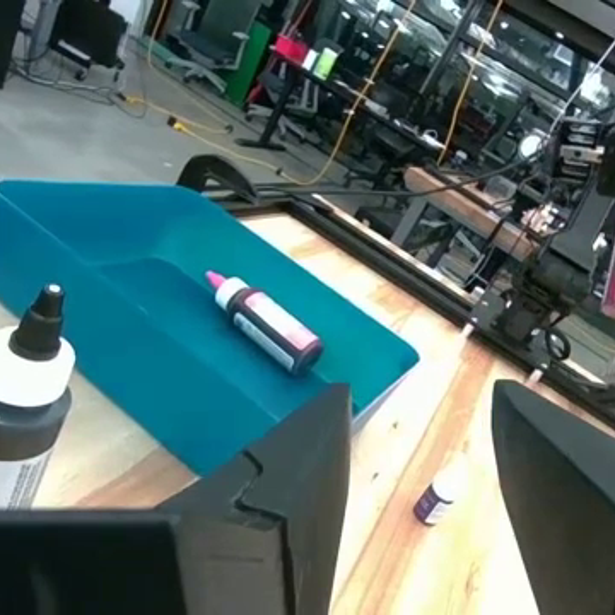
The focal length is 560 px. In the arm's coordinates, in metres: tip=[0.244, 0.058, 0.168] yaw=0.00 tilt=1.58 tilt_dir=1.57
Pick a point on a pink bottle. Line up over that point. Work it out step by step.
Pink bottle: pixel (263, 322)
Going straight down, the gripper lands: below the image
Gap right in the image ≈ -0.038 m
Gap up in the image ≈ 0.310 m
Image right, in the arm's axes = (cos(yaw), sin(yaw)) = (cos(0.00), sin(0.00)) = (1.000, 0.000)
Image up, in the arm's axes = (-sin(yaw), cos(yaw)) = (0.000, 1.000)
Move = gap right × image right + gap up × image up = -0.038 × (1.000, 0.000) + 0.310 × (0.000, 1.000) = (-0.038, 0.310) m
New position = tip + move = (0.244, 0.058) + (-0.038, 0.310) = (0.206, 0.368) m
Length of the move = √((-0.038)² + 0.310²) = 0.312 m
Lined up before moving (within 0.02 m)? 0.312 ≥ 0.02, so no
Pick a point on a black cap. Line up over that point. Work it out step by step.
Black cap: pixel (36, 339)
Going straight down, the gripper lands: below the image
Gap right in the image ≈ -0.098 m
Gap up in the image ≈ 0.068 m
Image right, in the arm's axes = (cos(yaw), sin(yaw)) = (cos(0.00), sin(0.00)) = (1.000, 0.000)
Image up, in the arm's axes = (-sin(yaw), cos(yaw)) = (0.000, 1.000)
Move = gap right × image right + gap up × image up = -0.098 × (1.000, 0.000) + 0.068 × (0.000, 1.000) = (-0.098, 0.068) m
New position = tip + move = (0.244, 0.058) + (-0.098, 0.068) = (0.146, 0.126) m
Length of the move = √((-0.098)² + 0.068²) = 0.119 m
Lined up before moving (within 0.02 m)? 0.119 ≥ 0.02, so no
